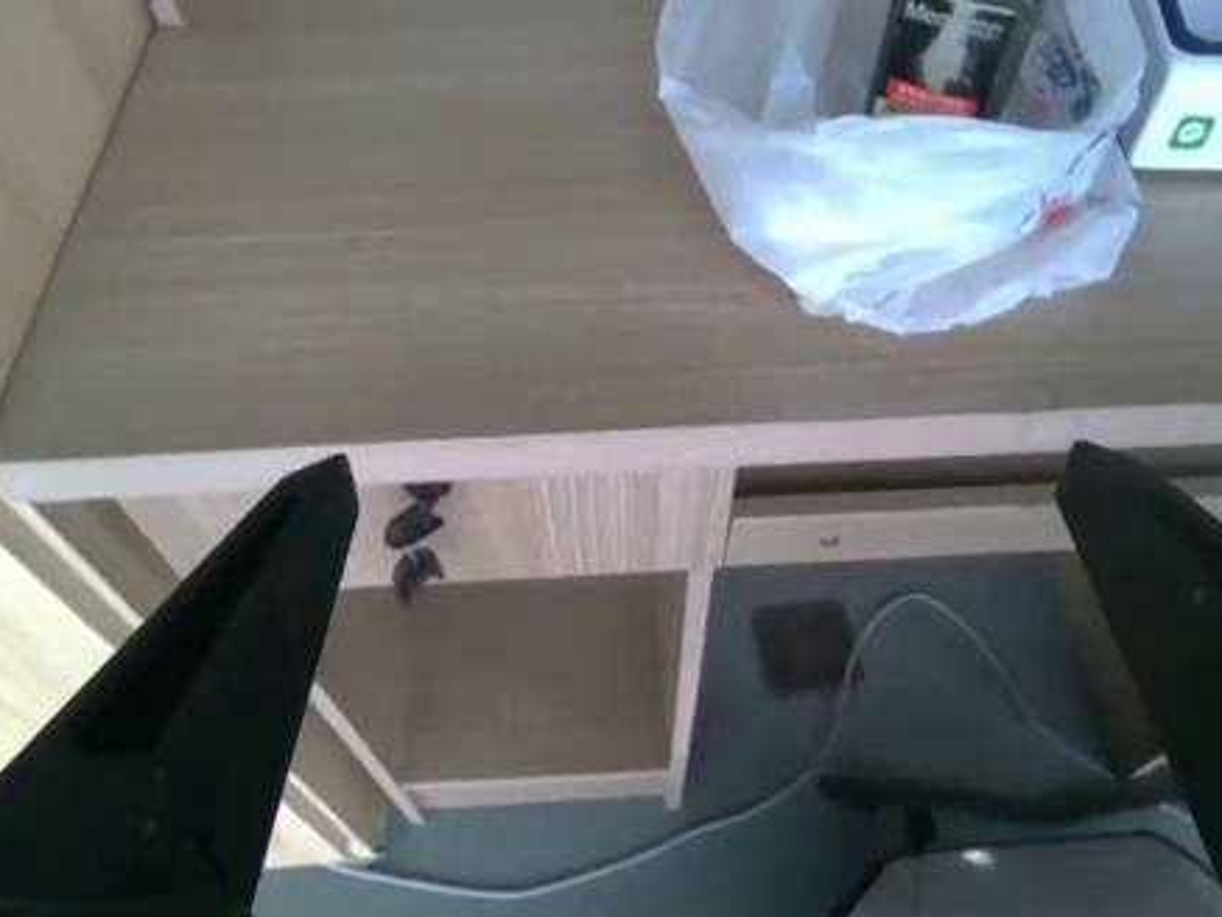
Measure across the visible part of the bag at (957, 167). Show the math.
Physical span ≈ 20.1 cm
Opposite edges: (697, 167), (1128, 167)
Span in the image = 1128 - 697 = 431 px
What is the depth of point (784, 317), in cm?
41.9
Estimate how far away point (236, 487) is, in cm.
39.5
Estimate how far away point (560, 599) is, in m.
1.006
